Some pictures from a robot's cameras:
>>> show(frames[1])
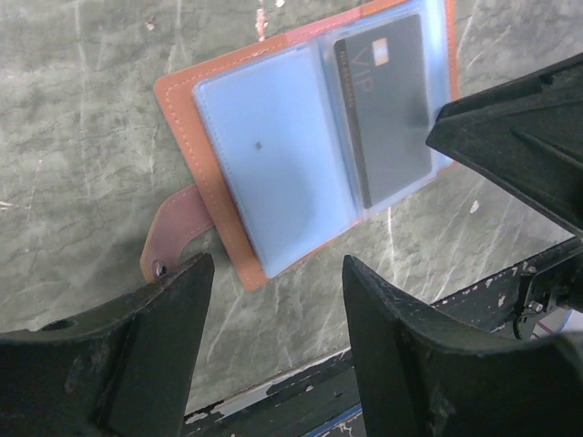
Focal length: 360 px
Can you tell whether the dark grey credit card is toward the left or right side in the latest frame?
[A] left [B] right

[B] right

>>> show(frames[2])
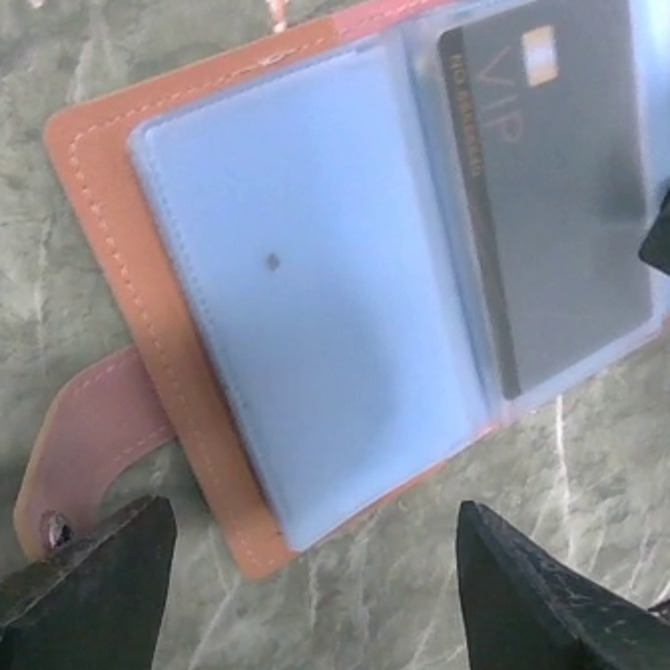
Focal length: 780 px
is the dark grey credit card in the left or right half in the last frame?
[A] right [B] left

[A] right

